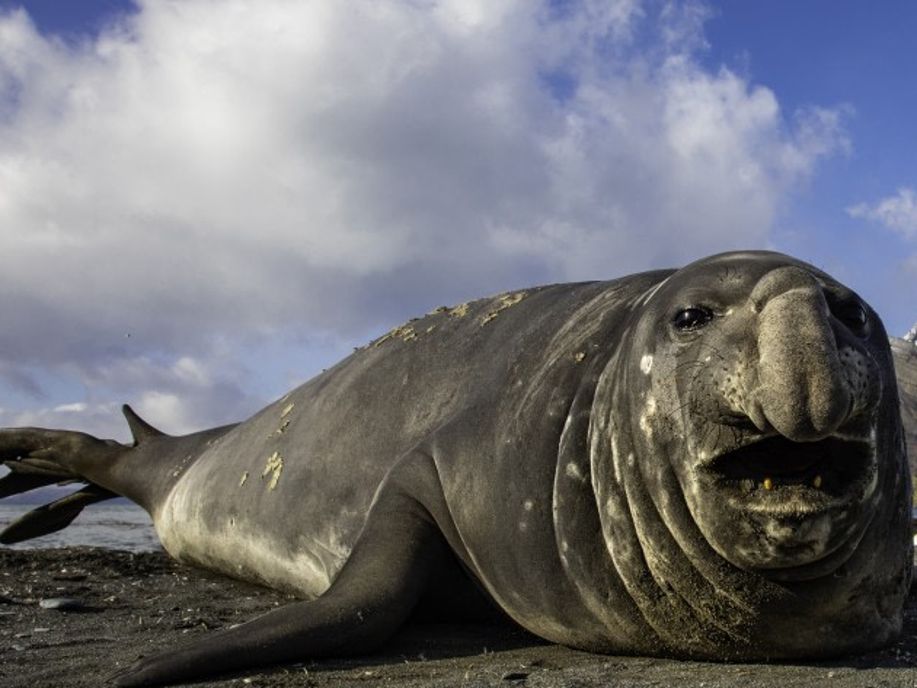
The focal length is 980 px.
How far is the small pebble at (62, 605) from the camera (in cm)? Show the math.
Edge pixels: (39, 604), (84, 604)
True size ≈ 28.8 cm
Apparent size = 84 − 39 = 45 px
Distance = focal length × true size / apparent size = 980 × 28.8 / 45 = 627.2 cm
